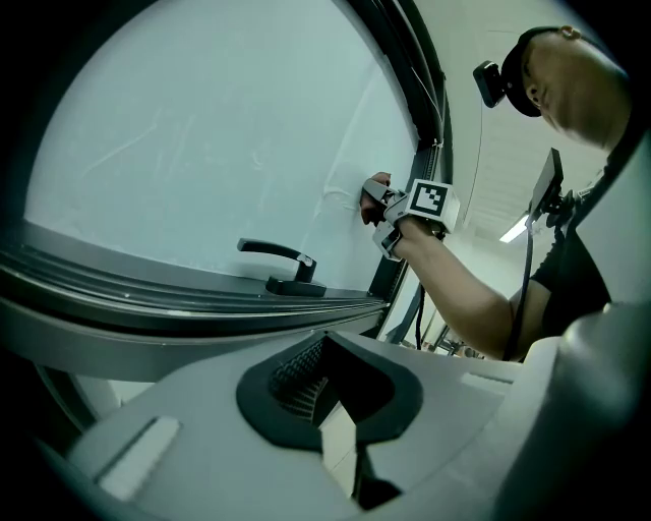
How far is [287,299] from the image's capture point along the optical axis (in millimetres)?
216

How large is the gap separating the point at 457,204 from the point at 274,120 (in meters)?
0.323

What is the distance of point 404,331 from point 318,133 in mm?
2584

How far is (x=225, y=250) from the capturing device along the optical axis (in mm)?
187

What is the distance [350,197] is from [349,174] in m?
0.053

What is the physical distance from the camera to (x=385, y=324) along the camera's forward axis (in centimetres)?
58.5

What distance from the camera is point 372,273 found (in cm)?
56.6

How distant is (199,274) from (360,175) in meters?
0.372

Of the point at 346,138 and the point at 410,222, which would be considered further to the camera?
the point at 346,138

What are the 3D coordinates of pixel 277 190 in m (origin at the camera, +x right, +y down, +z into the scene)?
(-0.073, -0.103, 0.214)

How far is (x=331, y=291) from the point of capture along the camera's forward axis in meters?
0.361

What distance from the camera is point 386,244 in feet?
0.949

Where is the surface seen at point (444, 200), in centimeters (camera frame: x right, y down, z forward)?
(18.4, -9.0, 19.6)

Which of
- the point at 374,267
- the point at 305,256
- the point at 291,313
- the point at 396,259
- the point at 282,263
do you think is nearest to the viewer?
the point at 291,313

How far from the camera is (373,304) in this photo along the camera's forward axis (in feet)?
1.513

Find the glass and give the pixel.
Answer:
[203,143]

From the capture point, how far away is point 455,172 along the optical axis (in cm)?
156.8

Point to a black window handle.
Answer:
[276,249]

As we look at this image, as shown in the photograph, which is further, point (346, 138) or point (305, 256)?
point (346, 138)
